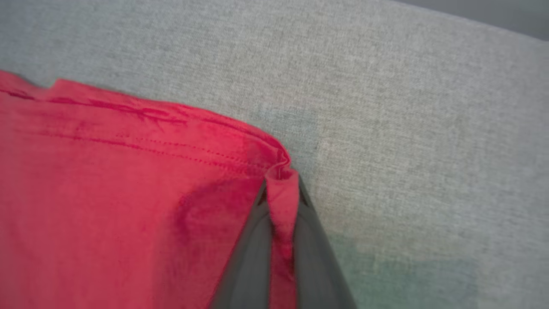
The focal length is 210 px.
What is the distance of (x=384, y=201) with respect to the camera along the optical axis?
0.308 feet

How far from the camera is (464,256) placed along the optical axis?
3.57 inches

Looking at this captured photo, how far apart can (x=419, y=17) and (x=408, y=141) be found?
67 mm

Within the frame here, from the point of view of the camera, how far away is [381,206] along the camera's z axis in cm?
9.4

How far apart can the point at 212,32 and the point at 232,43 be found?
0.01m

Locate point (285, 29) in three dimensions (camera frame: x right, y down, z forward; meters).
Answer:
(0.006, -0.064, 0.107)

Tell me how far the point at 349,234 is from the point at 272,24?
11.1 centimetres

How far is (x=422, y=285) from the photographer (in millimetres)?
90

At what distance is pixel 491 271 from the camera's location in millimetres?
89

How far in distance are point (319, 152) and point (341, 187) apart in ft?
0.06

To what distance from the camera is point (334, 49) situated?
10.4 centimetres

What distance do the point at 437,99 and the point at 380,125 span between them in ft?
0.10

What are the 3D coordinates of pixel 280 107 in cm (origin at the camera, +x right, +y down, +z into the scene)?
(0.3, -2.3, 10.3)

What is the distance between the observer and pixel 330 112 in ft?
0.33

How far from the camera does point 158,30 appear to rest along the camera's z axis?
0.11 m

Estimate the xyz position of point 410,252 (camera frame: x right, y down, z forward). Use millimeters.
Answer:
(61, 44, 92)

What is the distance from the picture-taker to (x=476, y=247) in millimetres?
91

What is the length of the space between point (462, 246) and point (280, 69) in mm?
118
